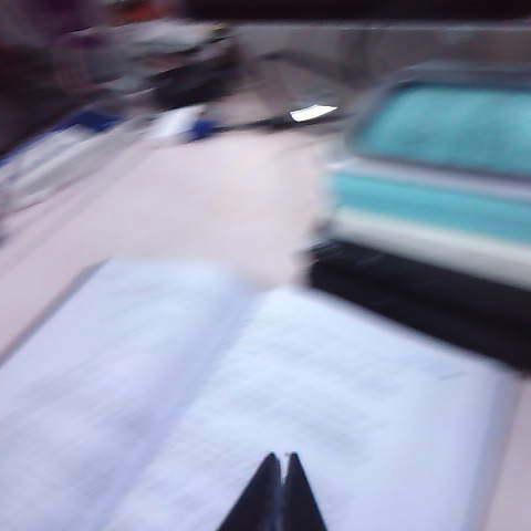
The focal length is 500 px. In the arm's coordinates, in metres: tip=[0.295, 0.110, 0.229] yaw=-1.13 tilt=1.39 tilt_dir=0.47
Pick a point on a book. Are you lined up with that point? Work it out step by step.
Book: pixel (134, 414)
Spot straight below the gripper: below the picture
Offset right in the picture: about -0.168 m
Offset up in the picture: about 0.141 m
Picture right, in the arm's axes = (cos(yaw), sin(yaw)) = (cos(-1.13), sin(-1.13)) = (0.427, -0.904)
Picture up, in the arm's axes = (-sin(yaw), cos(yaw)) = (0.904, 0.427)
Move = offset right * picture right + offset up * picture up = -0.168 * (0.427, -0.904) + 0.141 * (0.904, 0.427) = (0.056, 0.212) m
Target = tip + move = (0.295, 0.110) + (0.056, 0.212) = (0.351, 0.322) m
Distance to move = sqrt(0.056^2 + 0.212^2) = 0.219 m
Lined up (within 0.02 m)? 0.219 >= 0.02, so no
